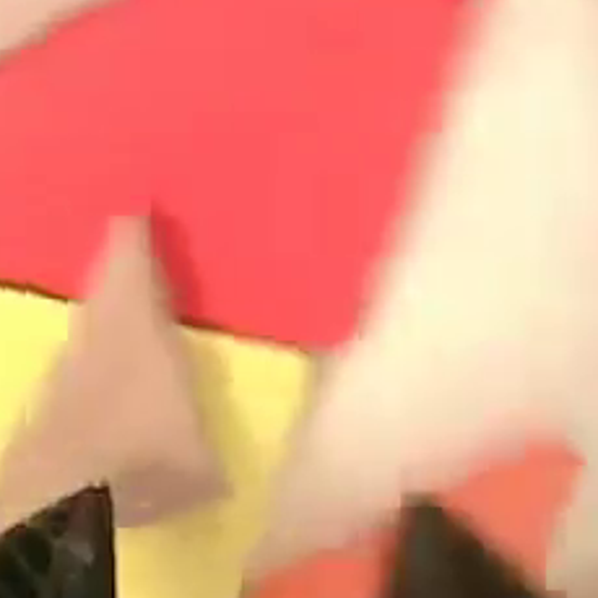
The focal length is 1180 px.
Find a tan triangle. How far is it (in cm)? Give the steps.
Position in the image: (115, 419)
Edge pixels: (46, 379), (219, 464)
Apparent size = sqrt((219 - 46)^2 + (464 - 379)^2) = 193 px
Actual size ≈ 2.3 cm
Distance = focal length * actual size / apparent size = 1180 * 2.3 / 193 = 14.1 cm
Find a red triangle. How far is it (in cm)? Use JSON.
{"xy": [248, 105], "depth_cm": 13.0}
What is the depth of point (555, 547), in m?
0.166
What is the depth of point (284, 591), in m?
0.157
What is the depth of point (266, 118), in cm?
13.1
